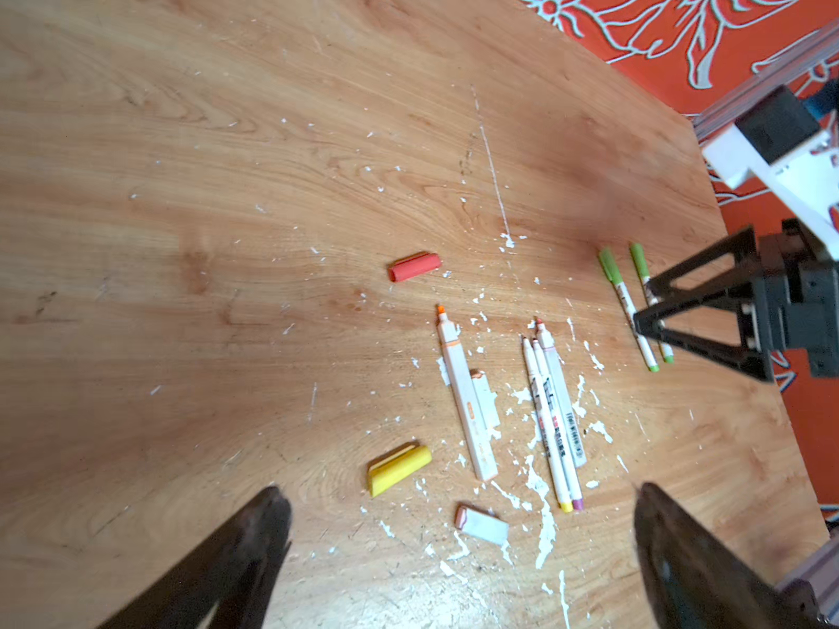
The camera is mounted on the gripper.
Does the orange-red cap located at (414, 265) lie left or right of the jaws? Left
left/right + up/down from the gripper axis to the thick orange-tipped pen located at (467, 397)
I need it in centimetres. Right: 1.2 centimetres and down: 8.4 centimetres
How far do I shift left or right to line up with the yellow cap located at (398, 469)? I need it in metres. Left: 0.032 metres
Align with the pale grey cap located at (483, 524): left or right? Right
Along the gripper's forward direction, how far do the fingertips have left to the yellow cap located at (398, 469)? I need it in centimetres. About 8.9 centimetres
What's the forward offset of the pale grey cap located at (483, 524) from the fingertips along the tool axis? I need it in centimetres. About 8.7 centimetres
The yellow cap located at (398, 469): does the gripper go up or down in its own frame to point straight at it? Down
